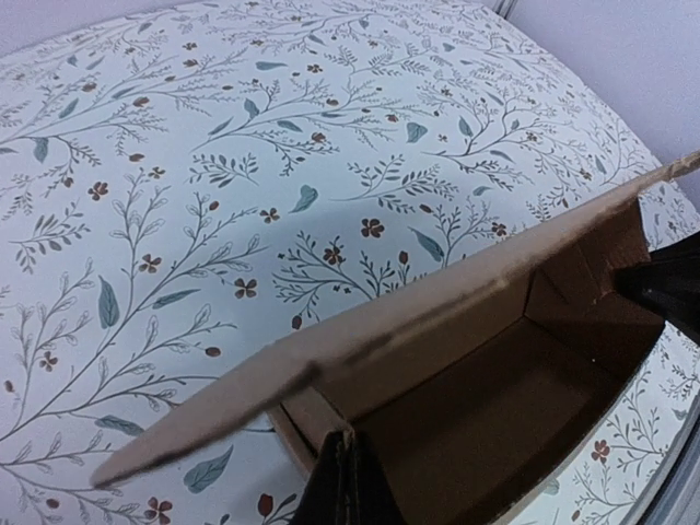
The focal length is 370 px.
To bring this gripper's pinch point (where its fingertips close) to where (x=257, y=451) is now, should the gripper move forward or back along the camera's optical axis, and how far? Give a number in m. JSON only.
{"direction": "forward", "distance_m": 0.073}

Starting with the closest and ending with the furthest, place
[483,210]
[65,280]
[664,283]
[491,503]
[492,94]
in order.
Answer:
[664,283] → [491,503] → [65,280] → [483,210] → [492,94]

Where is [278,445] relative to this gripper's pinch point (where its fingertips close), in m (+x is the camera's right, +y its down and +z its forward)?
(-0.035, 0.042, 0.076)

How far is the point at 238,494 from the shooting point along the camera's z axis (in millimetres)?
152

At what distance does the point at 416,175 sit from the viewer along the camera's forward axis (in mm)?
286

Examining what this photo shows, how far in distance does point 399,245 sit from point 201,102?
209mm

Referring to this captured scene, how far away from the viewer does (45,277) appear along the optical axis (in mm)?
184

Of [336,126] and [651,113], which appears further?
[651,113]

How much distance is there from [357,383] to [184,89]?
28.9 cm

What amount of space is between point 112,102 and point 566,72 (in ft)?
2.189

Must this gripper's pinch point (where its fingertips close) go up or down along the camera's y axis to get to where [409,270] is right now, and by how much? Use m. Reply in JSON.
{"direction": "up", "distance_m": 0.044}

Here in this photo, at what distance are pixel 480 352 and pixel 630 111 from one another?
59.7 cm

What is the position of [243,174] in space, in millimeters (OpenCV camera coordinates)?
(-73, -59, 254)

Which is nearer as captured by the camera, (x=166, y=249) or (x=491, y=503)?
(x=491, y=503)

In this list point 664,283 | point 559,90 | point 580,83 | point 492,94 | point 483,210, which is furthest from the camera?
point 580,83

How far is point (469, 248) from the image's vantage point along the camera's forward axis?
258mm

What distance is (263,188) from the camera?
251 millimetres

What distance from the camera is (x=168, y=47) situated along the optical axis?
0.330 meters

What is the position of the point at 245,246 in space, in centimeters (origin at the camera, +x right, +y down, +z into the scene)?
(-6.2, -0.6, 22.4)

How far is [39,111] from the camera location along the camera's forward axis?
0.254 metres

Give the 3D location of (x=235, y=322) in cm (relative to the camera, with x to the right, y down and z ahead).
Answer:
(-6.2, 3.6, 19.9)

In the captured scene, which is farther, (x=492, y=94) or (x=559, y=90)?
(x=559, y=90)

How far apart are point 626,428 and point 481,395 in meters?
0.139

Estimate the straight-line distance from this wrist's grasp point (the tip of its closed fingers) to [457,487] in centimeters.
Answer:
11.0

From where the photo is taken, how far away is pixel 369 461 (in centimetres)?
7.6

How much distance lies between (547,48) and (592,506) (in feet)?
2.536

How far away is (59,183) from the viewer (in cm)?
22.0
